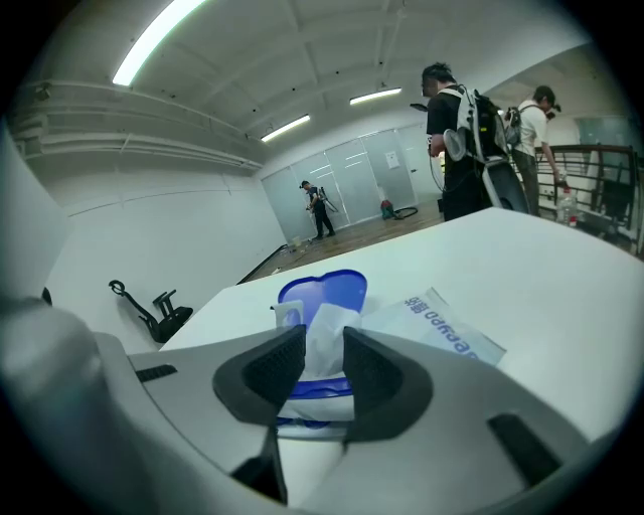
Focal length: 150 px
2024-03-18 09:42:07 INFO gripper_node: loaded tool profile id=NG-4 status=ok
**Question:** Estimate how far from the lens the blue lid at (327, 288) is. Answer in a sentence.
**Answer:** The blue lid at (327, 288) lies at roughly 18 cm from the camera.

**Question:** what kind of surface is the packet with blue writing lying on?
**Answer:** a white tabletop

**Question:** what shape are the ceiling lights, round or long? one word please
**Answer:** long

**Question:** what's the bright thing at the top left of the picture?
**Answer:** a ceiling light

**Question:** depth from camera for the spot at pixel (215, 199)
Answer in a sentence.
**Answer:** The camera is separated from the spot at pixel (215, 199) by 268 cm.

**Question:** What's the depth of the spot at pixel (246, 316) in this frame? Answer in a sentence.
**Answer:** Seen from the camera, the spot at pixel (246, 316) lies at a depth of 27 cm.

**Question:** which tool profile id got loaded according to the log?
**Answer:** NG-4

